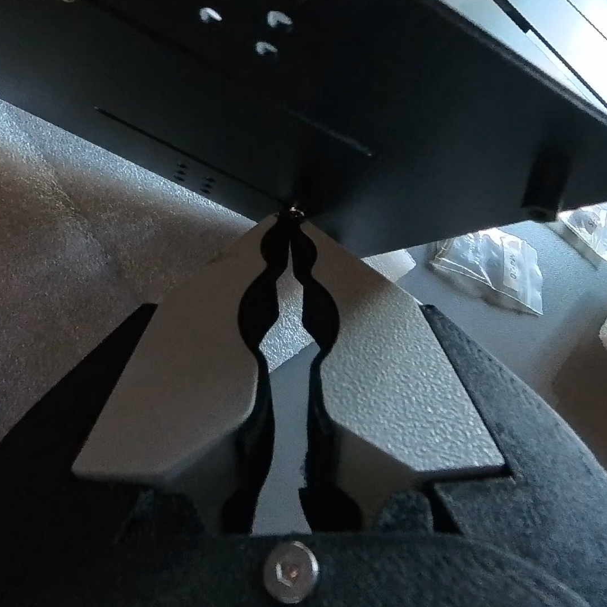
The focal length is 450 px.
How far is pixel (x=309, y=31) to pixel (x=482, y=103)?
a: 1.1 in
b: 2.2 in
-> a
If I drew a straight line from pixel (x=333, y=92) to pixel (x=597, y=423), how long would it be?
a: 12.0 in
b: 3.7 in
c: 5.4 in
d: 8.1 in
-> d
What's the 3D distance pixel (x=45, y=320) to pixel (x=71, y=434)?
a: 2.2 in
b: 4.5 in
c: 3.2 in
d: 1.6 in
-> c
Give me the range from the camera to pixel (x=482, y=103).
a: 6.1 in
b: 2.6 in
c: 9.3 in
d: 3.9 in
-> b
